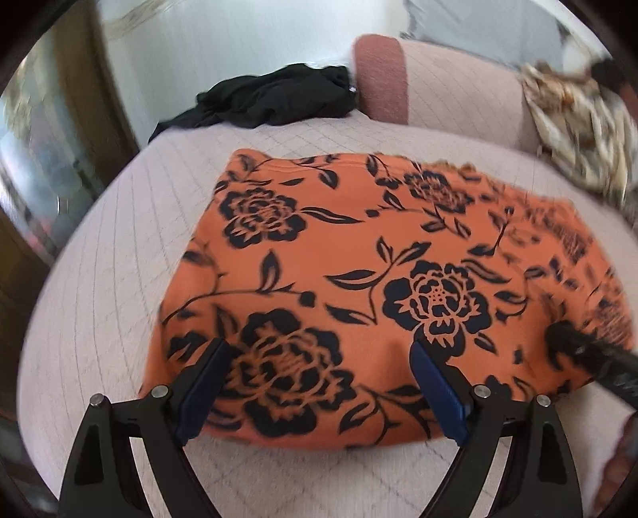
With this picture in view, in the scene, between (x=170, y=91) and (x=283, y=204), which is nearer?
(x=283, y=204)

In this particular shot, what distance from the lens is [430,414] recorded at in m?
0.103

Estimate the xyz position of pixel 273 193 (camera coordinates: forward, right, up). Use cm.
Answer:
(21.1, -3.9, 7.4)

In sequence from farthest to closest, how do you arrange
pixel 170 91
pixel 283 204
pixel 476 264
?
pixel 170 91 > pixel 283 204 > pixel 476 264

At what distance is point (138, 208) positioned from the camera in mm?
267

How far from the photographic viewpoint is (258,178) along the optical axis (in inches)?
8.97

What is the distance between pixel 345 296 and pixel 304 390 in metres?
0.062

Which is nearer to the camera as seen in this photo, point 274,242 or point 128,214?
point 274,242

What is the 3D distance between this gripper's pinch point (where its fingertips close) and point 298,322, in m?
0.014

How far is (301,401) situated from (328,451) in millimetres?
40

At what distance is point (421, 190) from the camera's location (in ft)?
0.713

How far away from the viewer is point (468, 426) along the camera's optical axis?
0.055 m

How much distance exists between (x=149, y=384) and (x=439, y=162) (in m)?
0.412

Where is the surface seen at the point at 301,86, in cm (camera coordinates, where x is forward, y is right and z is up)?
(34.3, -2.8, 33.9)

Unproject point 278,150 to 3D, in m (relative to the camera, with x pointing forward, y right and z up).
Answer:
(0.317, -0.056, 0.179)

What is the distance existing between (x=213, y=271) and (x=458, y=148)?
1.466 feet

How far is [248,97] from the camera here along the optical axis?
35.5 centimetres

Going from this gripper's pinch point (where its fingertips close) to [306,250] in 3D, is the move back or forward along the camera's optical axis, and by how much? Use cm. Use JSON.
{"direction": "forward", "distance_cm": 3.9}

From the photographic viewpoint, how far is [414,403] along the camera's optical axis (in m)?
0.108

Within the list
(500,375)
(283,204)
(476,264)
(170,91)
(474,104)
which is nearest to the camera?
(500,375)

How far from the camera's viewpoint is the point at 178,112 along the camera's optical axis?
641mm

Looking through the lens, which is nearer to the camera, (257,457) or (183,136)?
(257,457)

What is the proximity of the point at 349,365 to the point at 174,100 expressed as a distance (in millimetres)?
984

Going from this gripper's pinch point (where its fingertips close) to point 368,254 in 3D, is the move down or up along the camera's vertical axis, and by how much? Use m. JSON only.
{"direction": "up", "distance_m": 0.049}

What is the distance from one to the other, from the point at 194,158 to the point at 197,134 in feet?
0.368

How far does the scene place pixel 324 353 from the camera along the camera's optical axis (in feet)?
0.416

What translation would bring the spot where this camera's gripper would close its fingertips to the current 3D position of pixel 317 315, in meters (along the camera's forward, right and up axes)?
(0.009, 0.001, 0.011)
